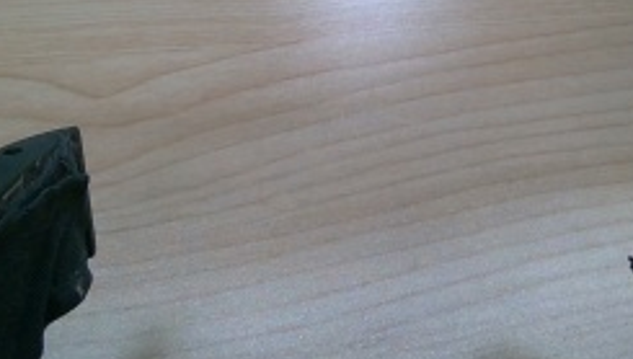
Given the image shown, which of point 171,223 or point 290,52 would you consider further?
point 290,52

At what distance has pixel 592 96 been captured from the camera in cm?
15.7

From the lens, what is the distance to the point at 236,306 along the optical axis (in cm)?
11.8

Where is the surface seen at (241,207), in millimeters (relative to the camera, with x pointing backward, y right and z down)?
(-131, -17, 6)

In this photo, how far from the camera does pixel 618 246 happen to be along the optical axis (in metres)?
0.130

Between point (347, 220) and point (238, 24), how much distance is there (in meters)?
0.073

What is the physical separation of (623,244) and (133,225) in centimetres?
11.2

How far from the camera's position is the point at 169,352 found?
112mm

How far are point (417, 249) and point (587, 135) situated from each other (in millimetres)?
60

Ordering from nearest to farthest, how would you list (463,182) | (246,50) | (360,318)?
(360,318)
(463,182)
(246,50)

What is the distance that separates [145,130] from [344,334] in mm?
71

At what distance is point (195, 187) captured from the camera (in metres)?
0.133

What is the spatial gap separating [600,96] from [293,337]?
0.358 feet

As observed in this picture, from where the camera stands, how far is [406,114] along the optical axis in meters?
0.149

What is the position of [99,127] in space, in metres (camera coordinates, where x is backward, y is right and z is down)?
(-0.141, -0.055, -0.013)

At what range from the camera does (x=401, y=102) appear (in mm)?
152

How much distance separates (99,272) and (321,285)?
0.047m

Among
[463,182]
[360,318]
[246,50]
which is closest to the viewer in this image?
[360,318]

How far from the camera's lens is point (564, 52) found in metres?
0.166

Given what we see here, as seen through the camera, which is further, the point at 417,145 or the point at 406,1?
the point at 406,1

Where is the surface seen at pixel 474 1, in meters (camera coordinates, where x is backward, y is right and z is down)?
(-0.177, 0.051, -0.057)

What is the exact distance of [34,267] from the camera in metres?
0.073

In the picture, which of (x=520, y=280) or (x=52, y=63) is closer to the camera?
(x=520, y=280)
